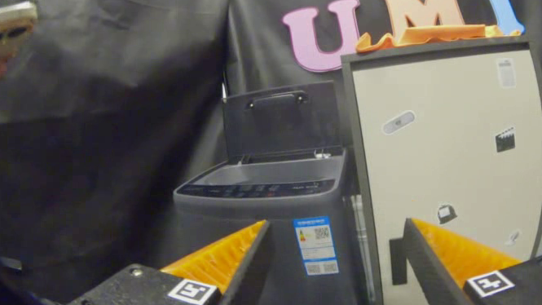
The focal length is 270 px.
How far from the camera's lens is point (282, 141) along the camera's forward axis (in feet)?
2.415

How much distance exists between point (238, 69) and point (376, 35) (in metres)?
0.510

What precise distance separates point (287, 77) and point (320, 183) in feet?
1.976

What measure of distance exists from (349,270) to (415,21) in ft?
2.844

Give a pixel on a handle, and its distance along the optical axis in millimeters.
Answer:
(279, 99), 714 millimeters

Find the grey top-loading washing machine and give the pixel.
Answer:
(271, 235)

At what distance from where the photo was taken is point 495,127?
316 mm

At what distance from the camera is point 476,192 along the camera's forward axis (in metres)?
0.346

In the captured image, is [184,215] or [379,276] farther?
[184,215]

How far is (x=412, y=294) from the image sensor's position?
0.424 m

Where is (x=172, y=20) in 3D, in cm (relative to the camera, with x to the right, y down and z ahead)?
(-34.4, -44.8, 71.5)

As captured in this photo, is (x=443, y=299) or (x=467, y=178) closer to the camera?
(x=443, y=299)

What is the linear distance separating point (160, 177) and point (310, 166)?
44.0cm

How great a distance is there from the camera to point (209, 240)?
0.528m

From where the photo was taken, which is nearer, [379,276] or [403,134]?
[403,134]

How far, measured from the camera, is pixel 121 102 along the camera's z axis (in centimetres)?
60.0

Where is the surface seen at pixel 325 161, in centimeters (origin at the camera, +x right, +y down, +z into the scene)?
(13.1, 2.8, 64.3)

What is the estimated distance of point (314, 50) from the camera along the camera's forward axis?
2.920ft

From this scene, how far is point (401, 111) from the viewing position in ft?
1.192
